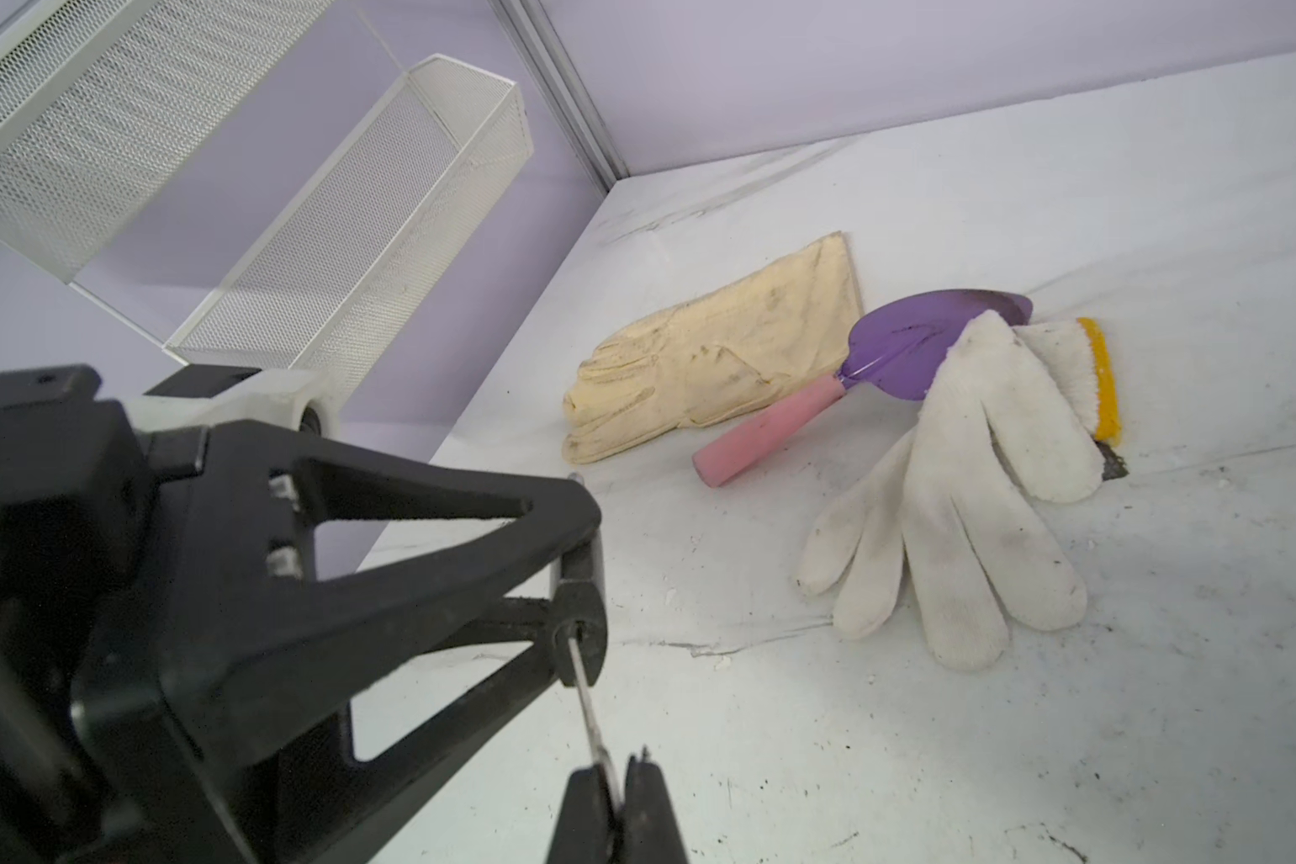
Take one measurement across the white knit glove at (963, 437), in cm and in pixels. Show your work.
Physical size ≈ 16.8 cm
Opposite edges: (933, 652), (981, 315)
Size in the image = √((981 − 933)² + (652 − 315)²) = 340 px
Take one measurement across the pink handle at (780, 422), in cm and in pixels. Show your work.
Physical size ≈ 10.0 cm
Opposite edges: (699, 474), (842, 383)
Size in the image = √((842 − 699)² + (474 − 383)²) = 169 px
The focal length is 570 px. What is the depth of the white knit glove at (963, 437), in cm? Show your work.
Distance = focal length × physical size ÷ size in the image = 570 × 16.8 ÷ 340 = 28.2 cm
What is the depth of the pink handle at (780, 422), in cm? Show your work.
Distance = focal length × physical size ÷ size in the image = 570 × 10.0 ÷ 169 = 33.7 cm
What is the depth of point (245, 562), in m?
0.09
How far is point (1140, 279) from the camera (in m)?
0.30
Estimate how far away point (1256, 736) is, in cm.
20.1
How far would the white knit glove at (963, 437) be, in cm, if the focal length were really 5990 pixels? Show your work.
Distance = focal length × physical size ÷ size in the image = 5990 × 16.8 ÷ 340 = 296.0 cm
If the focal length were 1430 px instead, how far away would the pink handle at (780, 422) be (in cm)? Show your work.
Distance = focal length × physical size ÷ size in the image = 1430 × 10.0 ÷ 169 = 84.6 cm
